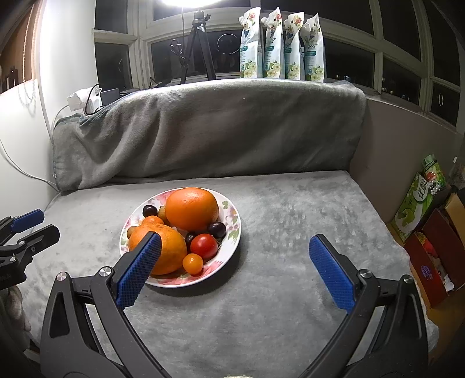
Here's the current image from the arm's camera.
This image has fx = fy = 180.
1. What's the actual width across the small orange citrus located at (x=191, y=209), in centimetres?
Around 7.5 centimetres across.
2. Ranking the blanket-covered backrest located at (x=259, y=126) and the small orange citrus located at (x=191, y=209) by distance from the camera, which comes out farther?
The more distant is the blanket-covered backrest.
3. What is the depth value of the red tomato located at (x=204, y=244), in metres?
About 0.202 metres from the camera.
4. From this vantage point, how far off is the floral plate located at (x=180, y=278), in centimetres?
Estimated at 17.6 centimetres.
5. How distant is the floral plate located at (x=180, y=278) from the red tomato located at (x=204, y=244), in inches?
Around 2.0 inches.
